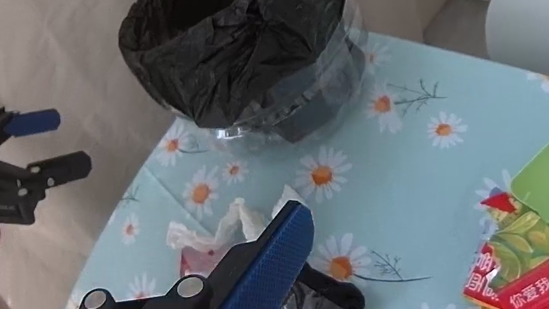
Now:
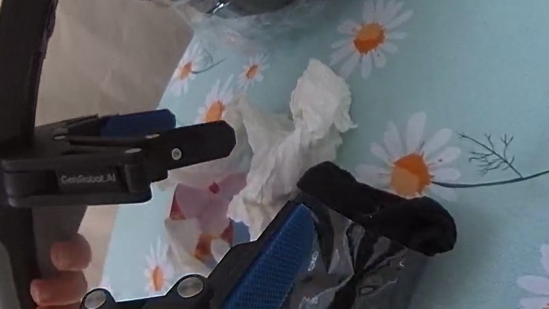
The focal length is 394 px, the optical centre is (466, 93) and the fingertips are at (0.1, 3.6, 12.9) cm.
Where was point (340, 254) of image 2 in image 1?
[306, 306]
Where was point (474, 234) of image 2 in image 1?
[373, 305]
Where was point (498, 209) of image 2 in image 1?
[388, 295]
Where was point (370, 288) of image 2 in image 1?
out of view
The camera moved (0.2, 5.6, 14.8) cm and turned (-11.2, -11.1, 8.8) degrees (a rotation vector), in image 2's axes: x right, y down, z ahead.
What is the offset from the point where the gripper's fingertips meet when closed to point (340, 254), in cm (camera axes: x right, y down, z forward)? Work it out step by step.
Same point in image 1: (306, 306)
Lens distortion: too large to triangulate
Estimated depth ≈ 12.8 cm
Right of the camera ≈ -4.6 cm
Down from the camera ≈ 5.8 cm
From the fingertips = (right, down, depth) - fingertips = (-4.6, 5.8, 12.8) - (0.1, 3.6, 12.9) = (-4.7, 2.2, -0.1) cm
Between the fingers? no
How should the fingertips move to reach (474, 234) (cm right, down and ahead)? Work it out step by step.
Same point in image 1: (373, 305)
Lens distortion: too large to triangulate
Estimated depth ≈ 16.4 cm
Right of the camera ≈ 0.3 cm
Down from the camera ≈ 6.2 cm
From the fingertips = (right, down, depth) - fingertips = (0.3, 6.2, 16.4) - (0.1, 3.6, 12.9) = (0.2, 2.6, 3.5) cm
Between the fingers? no
